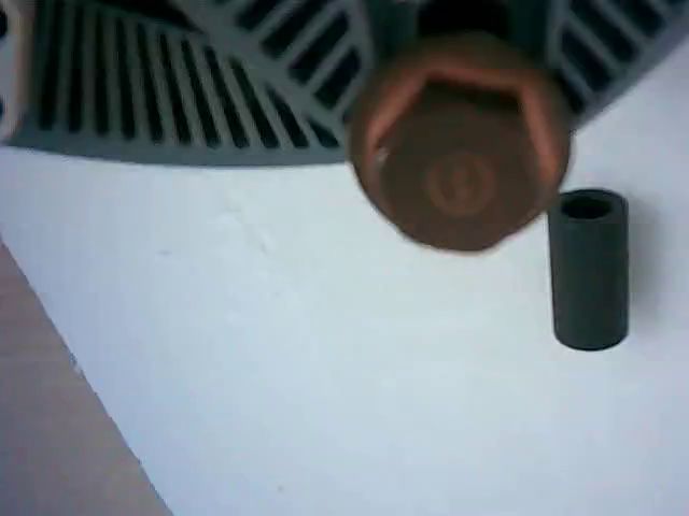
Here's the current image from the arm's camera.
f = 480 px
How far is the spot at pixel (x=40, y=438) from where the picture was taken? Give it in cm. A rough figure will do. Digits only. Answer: 18
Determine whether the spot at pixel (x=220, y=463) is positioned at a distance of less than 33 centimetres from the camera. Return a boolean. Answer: True
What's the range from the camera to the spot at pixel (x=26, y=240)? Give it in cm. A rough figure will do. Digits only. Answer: 21
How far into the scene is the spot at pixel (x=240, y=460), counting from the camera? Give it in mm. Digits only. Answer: 200
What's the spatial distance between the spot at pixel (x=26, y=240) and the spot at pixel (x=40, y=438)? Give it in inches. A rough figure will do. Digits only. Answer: 3
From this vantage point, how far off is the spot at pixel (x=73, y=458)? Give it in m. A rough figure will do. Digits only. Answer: 0.18
